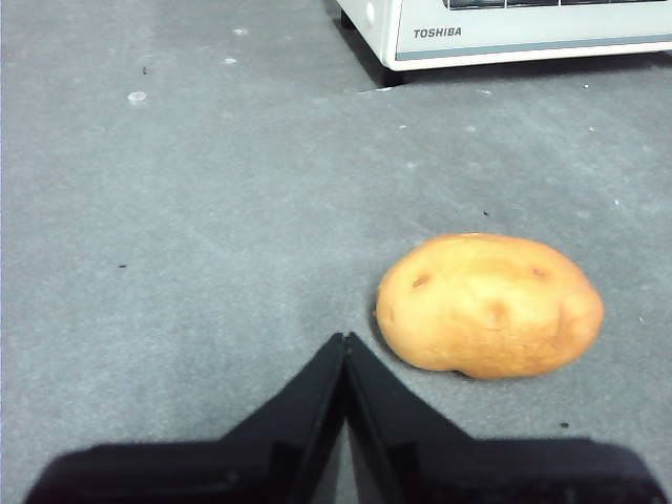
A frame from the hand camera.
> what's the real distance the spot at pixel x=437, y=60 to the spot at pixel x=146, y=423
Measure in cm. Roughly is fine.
Somewhere around 34 centimeters.
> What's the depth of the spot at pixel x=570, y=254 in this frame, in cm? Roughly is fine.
About 28 centimeters from the camera.
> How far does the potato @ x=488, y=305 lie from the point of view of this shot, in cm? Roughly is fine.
Roughly 19 centimeters.
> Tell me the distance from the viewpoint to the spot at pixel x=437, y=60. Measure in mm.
Maybe 397 millimeters.
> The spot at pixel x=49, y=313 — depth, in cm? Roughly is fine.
Close to 24 centimeters.
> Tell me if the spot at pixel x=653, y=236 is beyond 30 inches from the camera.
No.
